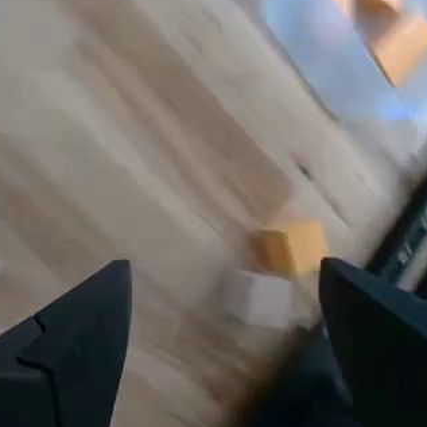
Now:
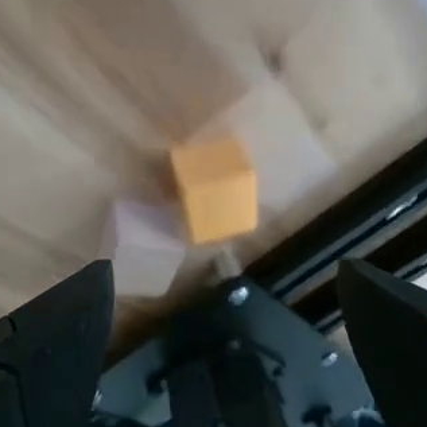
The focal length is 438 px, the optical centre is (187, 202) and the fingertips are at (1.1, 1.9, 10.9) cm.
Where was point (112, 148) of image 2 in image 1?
[229, 229]
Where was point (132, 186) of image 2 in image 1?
[241, 258]
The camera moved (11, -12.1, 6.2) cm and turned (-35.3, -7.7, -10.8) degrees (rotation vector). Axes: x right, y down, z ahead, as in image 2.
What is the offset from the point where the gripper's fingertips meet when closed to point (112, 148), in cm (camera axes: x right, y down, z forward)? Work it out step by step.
In image 1: (229, 229)
Lens distortion: small
Without the rotation = (229, 229) rotated by (35.3, 7.7, 10.8) degrees = (326, -54)
Parallax in x = 326 - 112 = 214 px
Pixels from centre = 326 - 187 = 139 px
Depth = (focal length · move right - pixels from centre · move ahead) / parallax = (438 · 11 - 139 · 6.2) / 214 = (4818 - 861.8) / 214 = 3956.2 / 214 = 18.5 cm
Right of the camera = (x - centre x) · depth / focal length = (112 - 187) · 18.5 / 438 = -3.2 cm
Down from the camera = (y - centre y) · depth / focal length = (148 - 202) · 18.5 / 438 = -2.3 cm
From the fingertips = (right, down, depth) - fingertips = (-3.2, -2.3, 18.5) - (1.1, 1.9, 10.9) = (-4.3, -4.2, 7.6) cm
If I closed now, would that point be between the fingertips? no
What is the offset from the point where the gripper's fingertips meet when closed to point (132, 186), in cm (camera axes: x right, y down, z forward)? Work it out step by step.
In image 1: (241, 258)
Lens distortion: small
Without the rotation = (241, 258) rotated by (35.3, 7.7, 10.8) degrees = (329, -14)
Parallax in y = -14 - 186 = -200 px
Pixels from centre = -14 - 202 = -216 px
Depth = (focal length · move down - pixels from centre · move ahead) / parallax = (438 · (-12.1) - (-216) · 6.2) / (-200) = (-5299.8 - (-1339.2)) / (-200) = -3960.6 / (-200) = 19.8 cm
Right of the camera = (x - centre x) · depth / focal length = (132 - 187) · 19.8 / 438 = -2.5 cm
Down from the camera = (y - centre y) · depth / focal length = (186 - 202) · 19.8 / 438 = -0.7 cm
From the fingertips = (right, down, depth) - fingertips = (-2.5, -0.7, 19.8) - (1.1, 1.9, 10.9) = (-3.6, -2.6, 8.9) cm
If I closed now, would that point be between the fingertips? no
